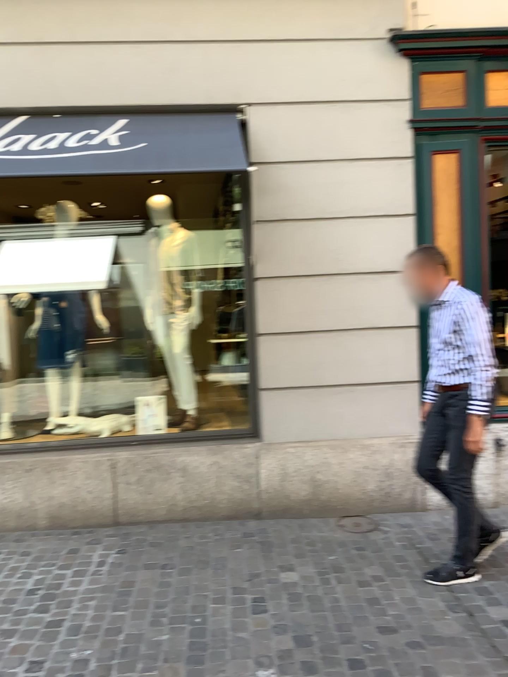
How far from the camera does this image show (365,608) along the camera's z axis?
291 cm

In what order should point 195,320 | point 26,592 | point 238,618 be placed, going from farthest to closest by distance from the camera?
point 195,320, point 26,592, point 238,618

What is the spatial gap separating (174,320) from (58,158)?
1530 millimetres

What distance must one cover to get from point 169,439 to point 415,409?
6.01 ft

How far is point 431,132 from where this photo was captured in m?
4.09

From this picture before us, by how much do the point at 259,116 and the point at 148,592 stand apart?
3158mm

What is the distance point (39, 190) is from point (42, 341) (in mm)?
1327

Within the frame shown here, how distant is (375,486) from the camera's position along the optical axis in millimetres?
4164

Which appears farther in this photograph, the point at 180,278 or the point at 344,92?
the point at 180,278

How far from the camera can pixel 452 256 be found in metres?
4.15

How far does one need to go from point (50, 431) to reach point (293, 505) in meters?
1.98

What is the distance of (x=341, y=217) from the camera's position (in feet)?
13.4

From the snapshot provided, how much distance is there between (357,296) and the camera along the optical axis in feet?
13.5

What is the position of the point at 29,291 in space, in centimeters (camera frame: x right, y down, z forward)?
(-183, -37, 458)

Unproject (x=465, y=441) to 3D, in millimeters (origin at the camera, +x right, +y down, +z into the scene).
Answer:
(1125, 562, 3025)

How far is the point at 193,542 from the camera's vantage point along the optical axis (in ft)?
12.2

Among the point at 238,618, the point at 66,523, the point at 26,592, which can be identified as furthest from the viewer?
the point at 66,523

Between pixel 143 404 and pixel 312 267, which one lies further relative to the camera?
pixel 143 404

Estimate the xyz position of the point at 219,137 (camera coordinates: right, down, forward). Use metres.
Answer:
(-0.23, -1.31, 3.73)

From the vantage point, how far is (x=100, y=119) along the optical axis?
389cm

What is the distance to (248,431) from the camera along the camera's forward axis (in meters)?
4.18

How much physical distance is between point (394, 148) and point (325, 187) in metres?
0.58
